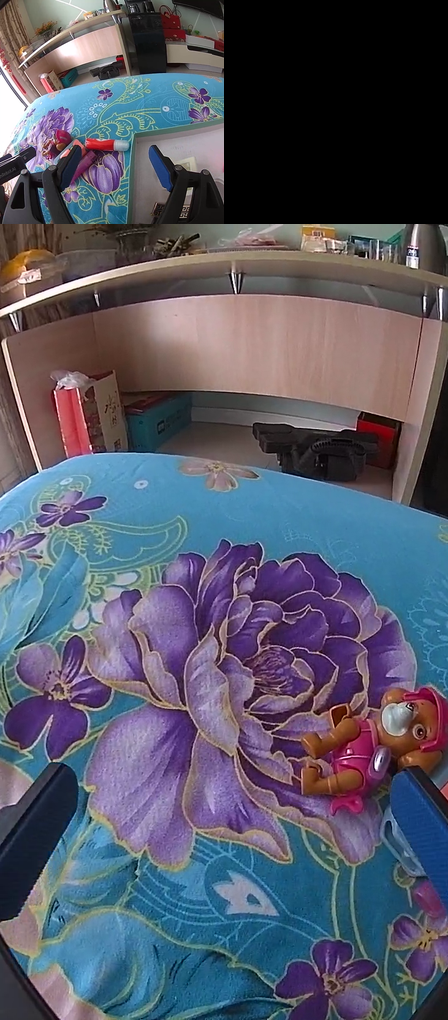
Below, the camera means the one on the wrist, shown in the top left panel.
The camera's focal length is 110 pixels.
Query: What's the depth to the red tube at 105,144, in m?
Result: about 0.169 meters
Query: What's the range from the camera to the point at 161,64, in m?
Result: about 1.004 meters
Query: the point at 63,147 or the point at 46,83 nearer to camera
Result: the point at 63,147
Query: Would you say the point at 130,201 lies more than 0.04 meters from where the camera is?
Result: yes
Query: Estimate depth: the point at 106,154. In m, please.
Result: about 0.176 meters
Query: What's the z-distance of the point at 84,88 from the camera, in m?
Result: about 0.343 meters
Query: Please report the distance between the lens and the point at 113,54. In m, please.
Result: about 1.191 meters
